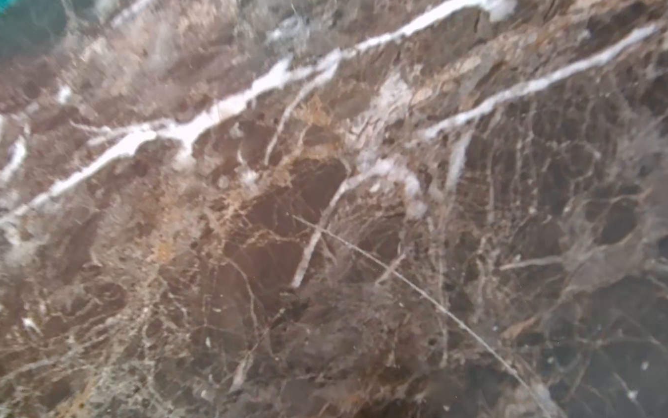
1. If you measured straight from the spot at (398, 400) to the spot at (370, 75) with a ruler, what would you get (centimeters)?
11.2
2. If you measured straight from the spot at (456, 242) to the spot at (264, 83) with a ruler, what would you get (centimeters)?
9.9
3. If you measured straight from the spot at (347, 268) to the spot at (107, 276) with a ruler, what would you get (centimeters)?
10.2
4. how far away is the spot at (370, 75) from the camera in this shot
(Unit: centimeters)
13.9
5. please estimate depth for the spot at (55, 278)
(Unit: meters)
0.138
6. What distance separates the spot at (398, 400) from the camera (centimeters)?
10.0
